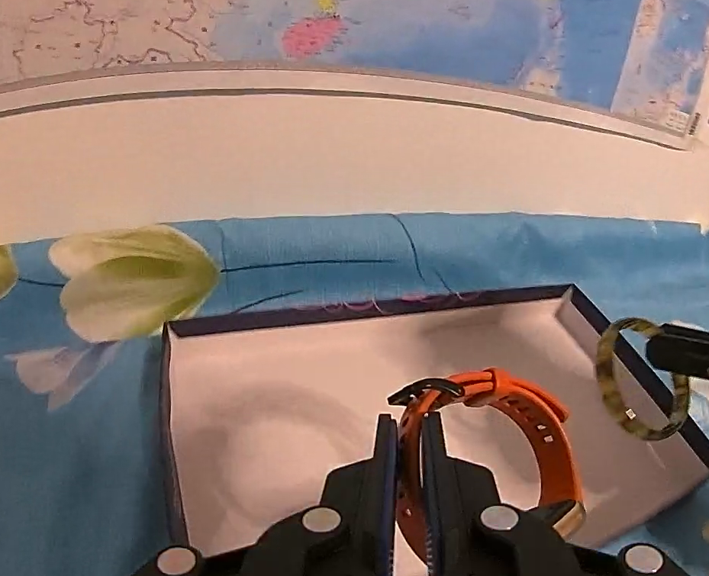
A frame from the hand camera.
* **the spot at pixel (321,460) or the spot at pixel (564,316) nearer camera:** the spot at pixel (321,460)
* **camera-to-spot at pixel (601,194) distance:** 422 mm
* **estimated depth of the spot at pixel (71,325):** 301 mm
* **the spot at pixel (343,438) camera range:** 241 mm
